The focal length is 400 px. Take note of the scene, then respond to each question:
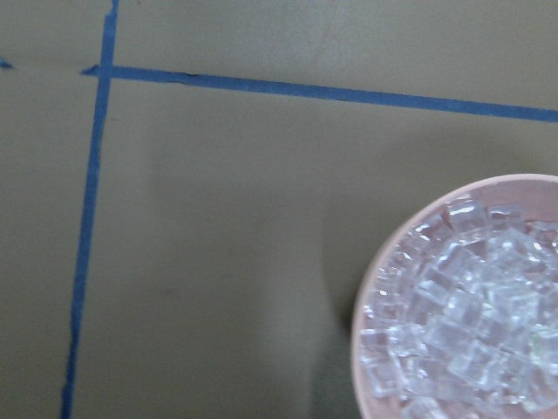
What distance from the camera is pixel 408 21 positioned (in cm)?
32.9

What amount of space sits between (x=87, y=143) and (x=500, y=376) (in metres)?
0.348

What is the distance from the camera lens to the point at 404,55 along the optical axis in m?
0.329

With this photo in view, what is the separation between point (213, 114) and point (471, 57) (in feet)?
0.711

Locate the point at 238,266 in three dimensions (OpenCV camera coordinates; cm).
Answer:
(-3.4, 4.7, 32.5)

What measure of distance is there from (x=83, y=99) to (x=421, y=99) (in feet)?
0.895

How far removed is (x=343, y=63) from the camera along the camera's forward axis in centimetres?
32.8

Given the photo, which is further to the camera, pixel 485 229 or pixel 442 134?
pixel 442 134

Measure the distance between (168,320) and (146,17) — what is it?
0.244m

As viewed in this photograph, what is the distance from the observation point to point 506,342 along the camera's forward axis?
0.272 metres

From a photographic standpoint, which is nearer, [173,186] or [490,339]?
[490,339]

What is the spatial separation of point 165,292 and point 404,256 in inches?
7.36

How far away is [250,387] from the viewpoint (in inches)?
12.74

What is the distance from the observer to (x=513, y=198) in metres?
0.270

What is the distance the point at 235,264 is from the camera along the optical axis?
0.325 metres

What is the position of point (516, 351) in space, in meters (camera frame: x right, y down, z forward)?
(0.160, 0.097, 0.273)

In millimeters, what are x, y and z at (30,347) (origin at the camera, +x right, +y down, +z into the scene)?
(-199, 111, 320)

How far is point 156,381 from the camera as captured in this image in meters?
0.322

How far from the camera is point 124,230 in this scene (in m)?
0.322

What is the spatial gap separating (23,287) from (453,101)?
0.378 metres
